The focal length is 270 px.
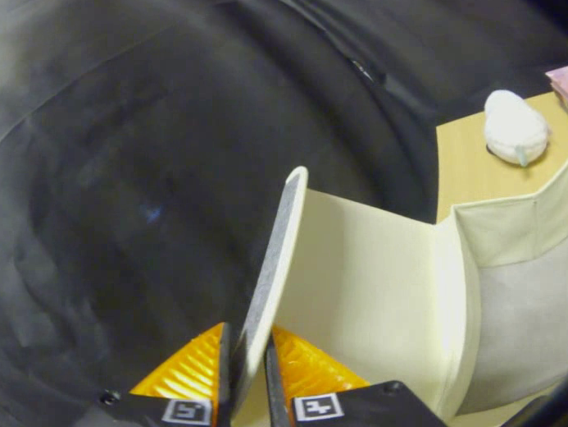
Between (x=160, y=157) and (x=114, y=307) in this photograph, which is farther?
(x=160, y=157)

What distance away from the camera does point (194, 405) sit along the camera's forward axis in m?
0.058

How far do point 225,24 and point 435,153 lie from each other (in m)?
0.674

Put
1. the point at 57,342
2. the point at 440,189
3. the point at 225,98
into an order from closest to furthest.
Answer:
the point at 57,342 → the point at 225,98 → the point at 440,189

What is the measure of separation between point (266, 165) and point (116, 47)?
0.352 m

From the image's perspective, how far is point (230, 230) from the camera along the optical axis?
0.370 meters

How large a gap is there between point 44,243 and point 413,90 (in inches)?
35.39

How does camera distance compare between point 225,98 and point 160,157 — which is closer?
point 160,157

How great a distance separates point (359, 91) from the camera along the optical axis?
1.906ft

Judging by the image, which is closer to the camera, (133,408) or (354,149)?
(133,408)

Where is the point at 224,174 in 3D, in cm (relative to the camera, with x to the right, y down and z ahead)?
(-8.4, -6.4, 37.4)

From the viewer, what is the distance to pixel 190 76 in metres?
0.358

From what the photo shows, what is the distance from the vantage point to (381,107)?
0.623 metres

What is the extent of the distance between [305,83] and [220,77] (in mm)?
191

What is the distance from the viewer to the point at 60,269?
23.6cm

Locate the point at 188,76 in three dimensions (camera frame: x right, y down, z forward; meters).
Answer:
(-0.143, -0.252, 0.357)

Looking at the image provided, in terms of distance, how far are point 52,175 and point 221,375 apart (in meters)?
0.334

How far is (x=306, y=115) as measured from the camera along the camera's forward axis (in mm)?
461

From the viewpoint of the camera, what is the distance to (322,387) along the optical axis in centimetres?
7.6

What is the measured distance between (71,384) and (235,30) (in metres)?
0.741

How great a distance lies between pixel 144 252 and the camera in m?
0.304

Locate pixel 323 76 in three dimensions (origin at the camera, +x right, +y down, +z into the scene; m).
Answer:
(0.099, -0.352, 0.533)

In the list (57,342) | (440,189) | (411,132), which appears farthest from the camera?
(411,132)
